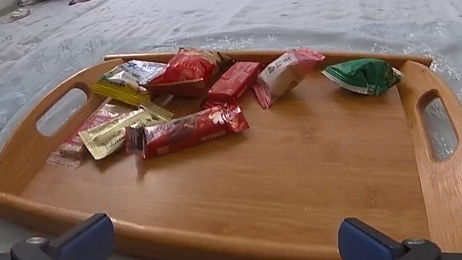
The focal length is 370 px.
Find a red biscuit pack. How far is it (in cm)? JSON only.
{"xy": [213, 121], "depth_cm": 28.1}
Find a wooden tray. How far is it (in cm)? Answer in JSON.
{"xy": [259, 201], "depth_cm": 22.8}
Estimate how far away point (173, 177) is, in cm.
25.8
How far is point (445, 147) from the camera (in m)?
0.228
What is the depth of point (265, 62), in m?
0.375
